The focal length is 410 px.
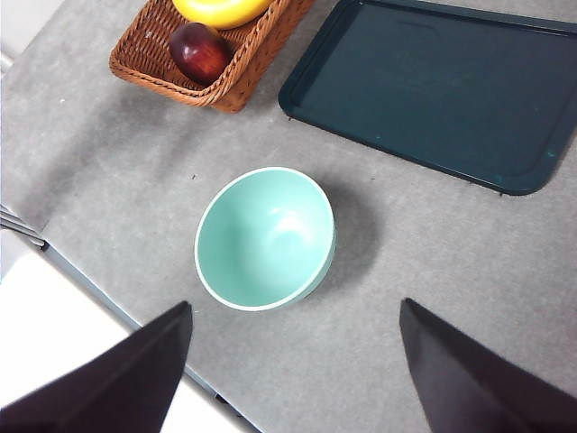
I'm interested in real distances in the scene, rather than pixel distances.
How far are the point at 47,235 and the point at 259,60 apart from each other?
1.076ft

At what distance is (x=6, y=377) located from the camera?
1.408 feet

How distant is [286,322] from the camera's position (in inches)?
13.59

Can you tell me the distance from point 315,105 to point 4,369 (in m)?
0.435

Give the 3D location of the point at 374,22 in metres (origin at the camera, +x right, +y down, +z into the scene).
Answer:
(0.083, -0.204, 0.432)

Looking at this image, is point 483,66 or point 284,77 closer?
point 483,66

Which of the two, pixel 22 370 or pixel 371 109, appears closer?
pixel 371 109

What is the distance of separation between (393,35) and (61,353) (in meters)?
0.468

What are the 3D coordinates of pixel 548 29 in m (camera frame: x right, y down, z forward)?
(0.219, -0.161, 0.352)

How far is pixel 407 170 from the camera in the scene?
357 millimetres

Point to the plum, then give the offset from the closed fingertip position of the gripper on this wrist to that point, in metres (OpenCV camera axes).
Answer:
[200,51], offset (-0.102, -0.203, 0.309)

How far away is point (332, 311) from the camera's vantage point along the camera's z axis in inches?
13.15

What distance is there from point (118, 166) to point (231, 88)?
0.629 feet

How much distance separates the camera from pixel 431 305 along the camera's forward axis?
0.308 m

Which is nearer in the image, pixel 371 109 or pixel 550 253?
pixel 550 253

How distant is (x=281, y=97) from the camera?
1.434 ft

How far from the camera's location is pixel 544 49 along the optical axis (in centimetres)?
35.0

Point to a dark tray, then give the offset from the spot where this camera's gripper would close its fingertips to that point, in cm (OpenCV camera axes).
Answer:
[433, 90], offset (12.5, -14.4, 25.1)

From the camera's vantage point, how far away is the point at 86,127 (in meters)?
0.549
